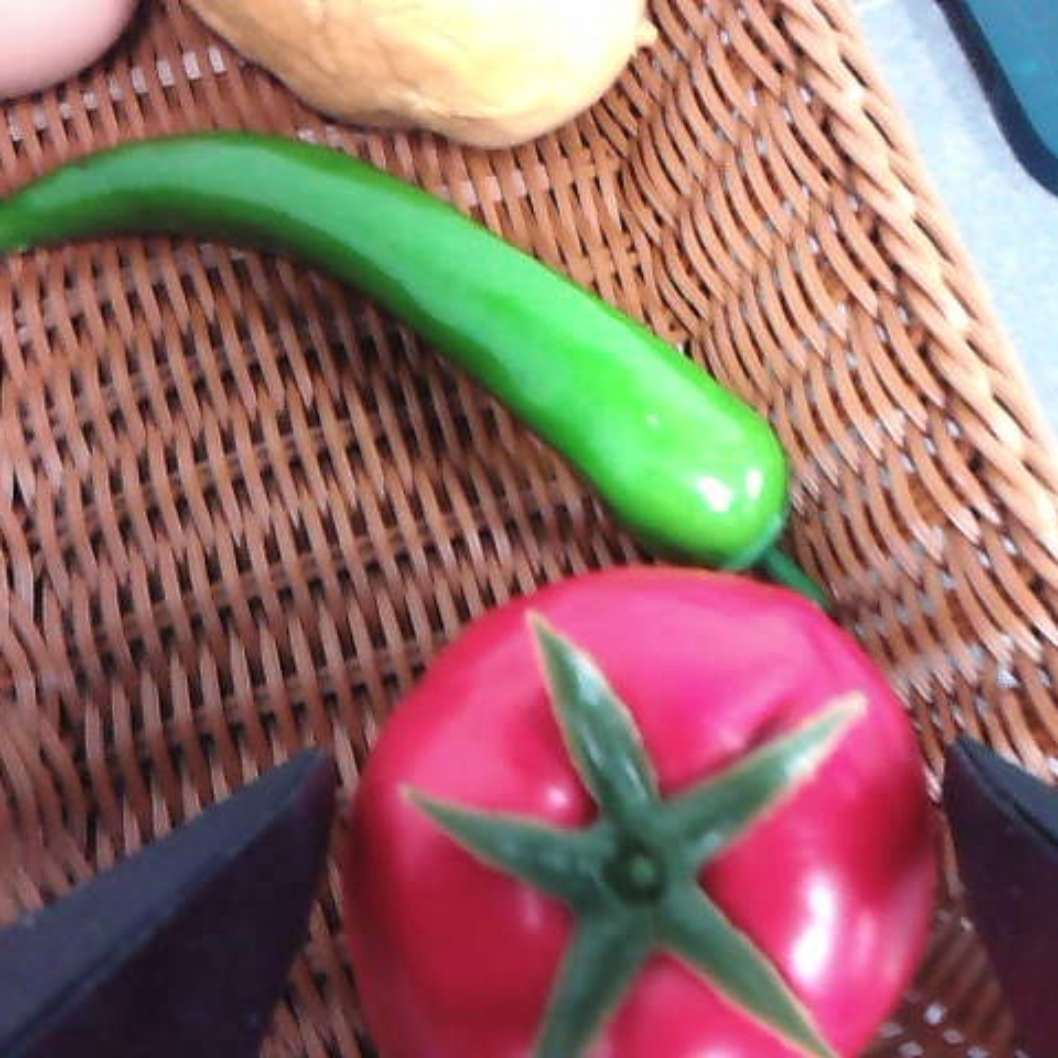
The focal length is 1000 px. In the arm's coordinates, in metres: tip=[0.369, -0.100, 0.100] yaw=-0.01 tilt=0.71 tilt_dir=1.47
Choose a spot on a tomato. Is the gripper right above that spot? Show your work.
Tomato: pixel (640, 825)
Where the gripper would land: (650, 770)
Error right in the picture ≈ -0.002 m
Error up in the picture ≈ -0.007 m
Picture right, in the arm's axes = (cos(yaw), sin(yaw)) = (cos(-0.01), sin(-0.01)) = (1.000, -0.010)
Picture up, in the arm's axes = (-sin(yaw), cos(yaw)) = (0.010, 1.000)
Move = error right · picture right + error up · picture up = -0.002 · (1.000, -0.010) + (-0.007) · (0.010, 1.000) = (-0.002, -0.007) m
New position = tip + move = (0.369, -0.100) + (-0.002, -0.007) = (0.367, -0.107) m
Length of the move = √((-0.002)² + (-0.007)²) = 0.007 m
Lined up (within 0.02 m)? 0.007 < 0.02, so yes
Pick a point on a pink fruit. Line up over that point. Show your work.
Pink fruit: pixel (12, 34)
Where the gripper would land: (650, 770)
Error right in the picture ≈ -0.111 m
Error up in the picture ≈ 0.132 m
Picture right, in the arm's axes = (cos(yaw), sin(yaw)) = (cos(-0.01), sin(-0.01)) = (1.000, -0.010)
Picture up, in the arm's axes = (-sin(yaw), cos(yaw)) = (0.010, 1.000)
Move = error right · picture right + error up · picture up = -0.111 · (1.000, -0.010) + 0.132 · (0.010, 1.000) = (-0.110, 0.133) m
New position = tip + move = (0.369, -0.100) + (-0.110, 0.133) = (0.259, 0.033) m
Length of the move = √((-0.110)² + 0.133²) = 0.173 m
Lined up before moving (within 0.02 m)? 0.173 ≥ 0.02, so no
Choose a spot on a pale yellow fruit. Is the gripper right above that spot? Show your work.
Pale yellow fruit: pixel (426, 56)
Where the gripper would land: (650, 770)
Error right in the picture ≈ -0.036 m
Error up in the picture ≈ 0.123 m
Picture right, in the arm's axes = (cos(yaw), sin(yaw)) = (cos(-0.01), sin(-0.01)) = (1.000, -0.010)
Picture up, in the arm's axes = (-sin(yaw), cos(yaw)) = (0.010, 1.000)
Move = error right · picture right + error up · picture up = -0.036 · (1.000, -0.010) + 0.123 · (0.010, 1.000) = (-0.035, 0.123) m
New position = tip + move = (0.369, -0.100) + (-0.035, 0.123) = (0.334, 0.023) m
Length of the move = √((-0.035)² + 0.123²) = 0.128 m
Lined up (within 0.02 m)? 0.128 ≥ 0.02, so no
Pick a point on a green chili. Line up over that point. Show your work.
Green chili: pixel (426, 307)
Where the gripper would land: (650, 770)
Error right in the picture ≈ -0.036 m
Error up in the picture ≈ 0.084 m
Picture right, in the arm's axes = (cos(yaw), sin(yaw)) = (cos(-0.01), sin(-0.01)) = (1.000, -0.010)
Picture up, in the arm's axes = (-sin(yaw), cos(yaw)) = (0.010, 1.000)
Move = error right · picture right + error up · picture up = -0.036 · (1.000, -0.010) + 0.084 · (0.010, 1.000) = (-0.035, 0.084) m
New position = tip + move = (0.369, -0.100) + (-0.035, 0.084) = (0.334, -0.016) m
Length of the move = √((-0.035)² + 0.084²) = 0.091 m
Lined up before moving (within 0.02 m)? 0.091 ≥ 0.02, so no
